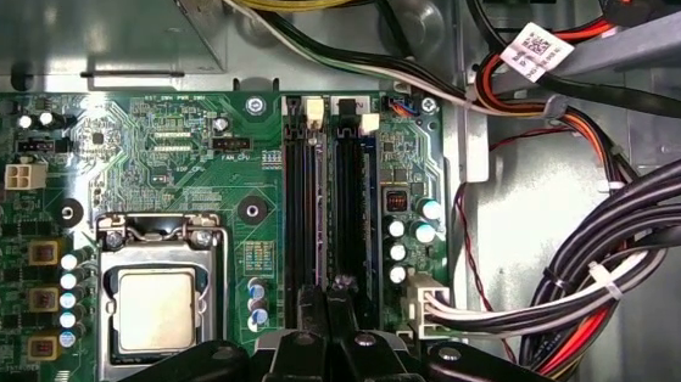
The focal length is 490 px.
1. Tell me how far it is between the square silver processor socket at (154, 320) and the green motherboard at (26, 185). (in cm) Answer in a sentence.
The green motherboard at (26, 185) lies at a distance from the square silver processor socket at (154, 320) of about 7.5 cm.
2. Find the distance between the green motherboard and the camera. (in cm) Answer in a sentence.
The green motherboard has a depth from the camera of 19.4 cm.
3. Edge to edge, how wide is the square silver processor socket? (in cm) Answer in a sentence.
For the square silver processor socket, the width is 3.1 cm.
